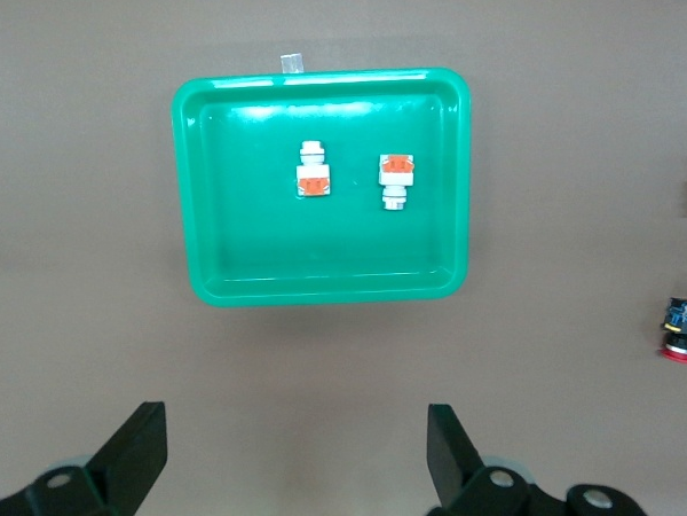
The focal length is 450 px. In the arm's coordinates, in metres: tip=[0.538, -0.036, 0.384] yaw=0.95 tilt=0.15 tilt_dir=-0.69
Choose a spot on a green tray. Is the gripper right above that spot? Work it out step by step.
Green tray: at (266, 245)
Spot straight below the gripper: (321, 221)
Offset right in the image ≈ -0.068 m
Offset up in the image ≈ -0.028 m
Image right, in the arm's axes = (cos(yaw), sin(yaw)) = (cos(0.95), sin(0.95)) = (0.582, 0.813)
Image up, in the arm's axes = (-sin(yaw), cos(yaw)) = (-0.813, 0.582)
Move = offset right · image right + offset up · image up = -0.068 · (0.582, 0.813) + (-0.028) · (-0.813, 0.582) = (-0.017, -0.072) m
Goal = tip + move = (0.538, -0.036) + (-0.017, -0.072) = (0.521, -0.108) m
Distance to move = √((-0.017)² + (-0.072)²) = 0.074 m
Lined up (within 0.02 m)? 0.074 ≥ 0.02, so no
